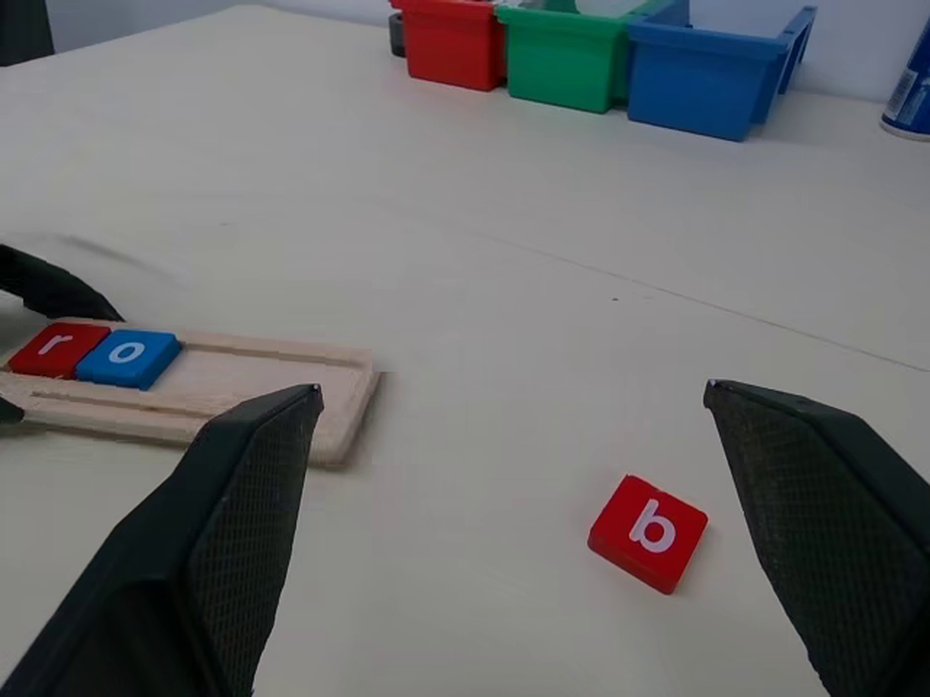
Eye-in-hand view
Q: Seen from the camera, in which direction would pushing the red block at pixel [647, 530] sideways first bring it nearer to the blue block at pixel [131, 359]: left or right?
(a) right (b) left
A: b
Q: If this photo were printed and then turned round through a half circle, which side would the red block at pixel [647, 530] be on, right or left?
(a) right (b) left
A: b
Q: Is the wooden tray at pixel [221, 369] lost if only the left half of the frame is kept?
(a) no (b) yes
A: a
Q: The blue block at pixel [131, 359] would end up on which side, right or left, if the picture were turned through 180°?
(a) right (b) left
A: a
Q: If we cropped this photo down to only its left half, would the wooden tray at pixel [221, 369] still be in it?
(a) yes (b) no
A: a
